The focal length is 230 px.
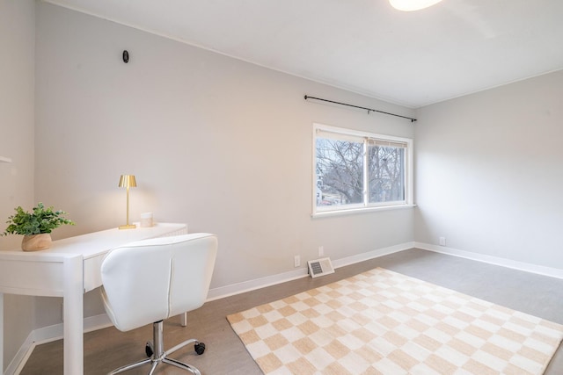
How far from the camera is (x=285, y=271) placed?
2807 mm

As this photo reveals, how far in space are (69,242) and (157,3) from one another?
1818 millimetres

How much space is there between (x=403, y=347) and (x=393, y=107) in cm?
361

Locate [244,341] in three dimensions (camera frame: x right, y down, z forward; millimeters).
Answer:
(-279, 1150, 1712)

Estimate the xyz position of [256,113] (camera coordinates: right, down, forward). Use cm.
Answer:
(-28, -84, 260)

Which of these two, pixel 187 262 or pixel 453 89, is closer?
pixel 187 262

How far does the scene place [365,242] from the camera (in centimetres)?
356

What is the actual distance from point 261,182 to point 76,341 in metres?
1.91

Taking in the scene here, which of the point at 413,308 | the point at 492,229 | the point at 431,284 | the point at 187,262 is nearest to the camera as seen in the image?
the point at 187,262

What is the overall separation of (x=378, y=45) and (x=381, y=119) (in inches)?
65.6

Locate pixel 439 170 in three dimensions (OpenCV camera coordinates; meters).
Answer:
(2.73, -0.29, 3.97)

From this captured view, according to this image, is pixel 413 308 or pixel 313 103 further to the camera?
pixel 313 103

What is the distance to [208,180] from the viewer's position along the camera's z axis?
234cm

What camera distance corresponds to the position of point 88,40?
1.85m

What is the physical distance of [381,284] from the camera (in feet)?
8.73

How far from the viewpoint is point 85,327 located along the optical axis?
1812 millimetres

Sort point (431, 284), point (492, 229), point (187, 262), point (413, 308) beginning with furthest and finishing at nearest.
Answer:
point (492, 229) > point (431, 284) > point (413, 308) > point (187, 262)

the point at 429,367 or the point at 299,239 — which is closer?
the point at 429,367

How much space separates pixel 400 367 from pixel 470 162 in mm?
3439

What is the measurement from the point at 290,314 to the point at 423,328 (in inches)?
42.7

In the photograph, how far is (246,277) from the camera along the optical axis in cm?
255

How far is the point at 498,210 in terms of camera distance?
3.34 m

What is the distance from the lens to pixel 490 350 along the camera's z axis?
5.24 ft
